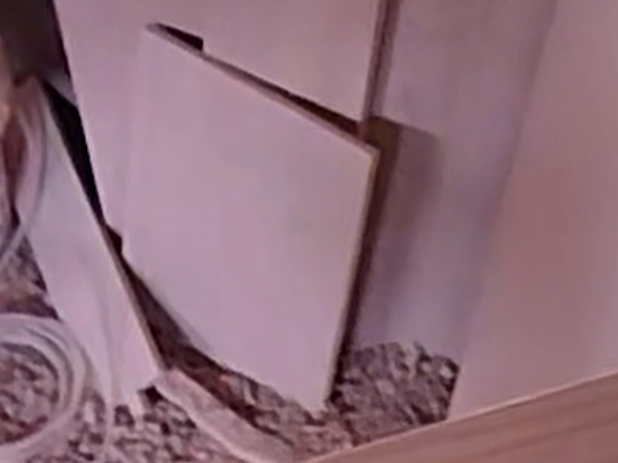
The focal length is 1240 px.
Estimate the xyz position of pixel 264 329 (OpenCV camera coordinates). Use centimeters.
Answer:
(-5.6, 13.2, 168.5)

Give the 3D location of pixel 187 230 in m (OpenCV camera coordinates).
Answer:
(-0.161, -0.001, 1.721)

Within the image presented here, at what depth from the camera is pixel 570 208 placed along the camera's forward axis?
1.457 meters

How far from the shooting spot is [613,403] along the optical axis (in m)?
0.385

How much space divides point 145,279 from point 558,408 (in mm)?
1433

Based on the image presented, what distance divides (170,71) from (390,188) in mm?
327

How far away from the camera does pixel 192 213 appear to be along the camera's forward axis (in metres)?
1.706

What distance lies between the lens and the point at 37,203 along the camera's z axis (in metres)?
1.858

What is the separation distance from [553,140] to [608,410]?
3.548 ft

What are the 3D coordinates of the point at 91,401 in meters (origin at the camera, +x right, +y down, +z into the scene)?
(-0.272, 0.218, 1.638)

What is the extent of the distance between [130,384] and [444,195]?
1.578ft

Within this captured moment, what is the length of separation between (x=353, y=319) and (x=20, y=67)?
26.95 inches

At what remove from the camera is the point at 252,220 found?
1.634m

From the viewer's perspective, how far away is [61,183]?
1835mm

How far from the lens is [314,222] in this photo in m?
1.581

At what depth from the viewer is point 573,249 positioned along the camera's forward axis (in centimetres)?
146.8

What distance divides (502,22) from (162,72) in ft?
1.559

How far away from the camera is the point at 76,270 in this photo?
6.025ft
